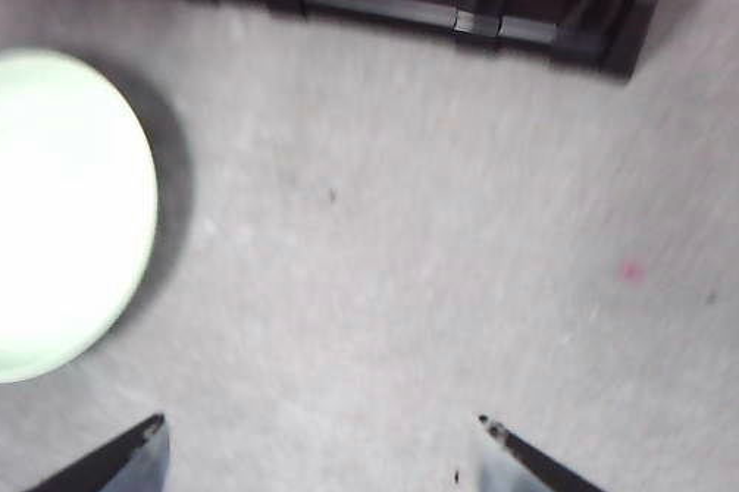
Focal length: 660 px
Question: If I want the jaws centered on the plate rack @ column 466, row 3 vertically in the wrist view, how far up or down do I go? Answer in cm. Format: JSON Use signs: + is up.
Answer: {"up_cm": 9.3}

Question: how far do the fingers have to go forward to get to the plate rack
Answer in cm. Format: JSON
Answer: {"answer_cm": 26.7}

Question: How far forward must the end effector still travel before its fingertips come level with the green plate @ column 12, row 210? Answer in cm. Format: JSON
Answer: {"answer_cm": 29.9}

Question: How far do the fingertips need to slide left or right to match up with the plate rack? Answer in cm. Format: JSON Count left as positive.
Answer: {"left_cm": -7.2}

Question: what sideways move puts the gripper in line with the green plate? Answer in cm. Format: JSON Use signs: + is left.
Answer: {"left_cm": 20.0}

